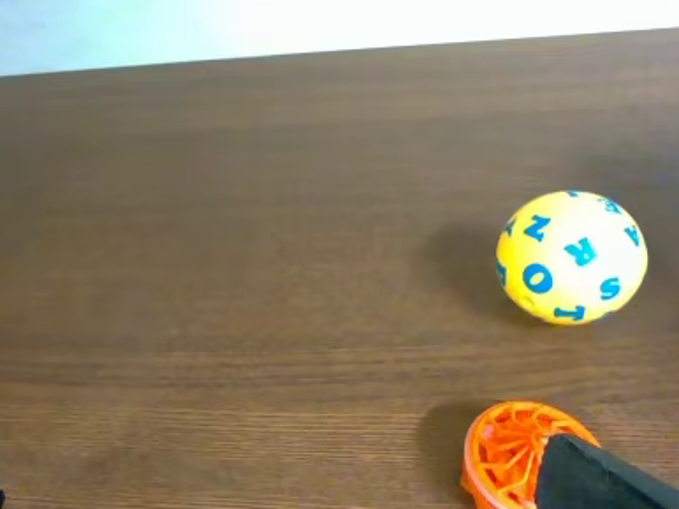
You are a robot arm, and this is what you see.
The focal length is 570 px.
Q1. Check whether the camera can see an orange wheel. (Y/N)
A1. Y.

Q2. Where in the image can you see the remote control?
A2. This image doesn't seem to have a remote control in it.

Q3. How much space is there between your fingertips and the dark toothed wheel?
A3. I can't spot any dark toothed wheel.

